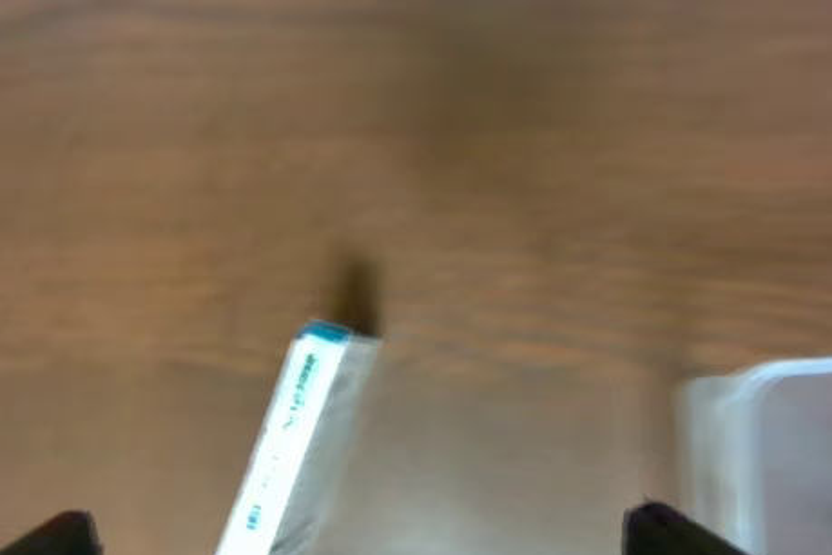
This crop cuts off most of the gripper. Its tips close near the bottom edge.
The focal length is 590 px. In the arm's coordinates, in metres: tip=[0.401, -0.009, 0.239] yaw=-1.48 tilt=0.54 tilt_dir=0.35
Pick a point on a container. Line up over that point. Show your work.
Container: at (785, 481)
Going straight down, the gripper lands at: (442, 413)
Offset right in the picture ≈ 0.184 m
Offset up in the picture ≈ -0.032 m
Picture right, in the arm's axes = (cos(yaw), sin(yaw)) = (cos(-1.48), sin(-1.48)) = (0.091, -0.996)
Picture up, in the arm's axes = (-sin(yaw), cos(yaw)) = (0.996, 0.091)
Move = offset right · picture right + offset up · picture up = 0.184 · (0.091, -0.996) + (-0.032) · (0.996, 0.091) = (-0.015, -0.186) m
Target = tip + move = (0.401, -0.009) + (-0.015, -0.186) = (0.386, -0.195) m
Length of the move = √((-0.015)² + (-0.186)²) = 0.187 m
Lined up already (within 0.02 m)? 0.187 ≥ 0.02, so no
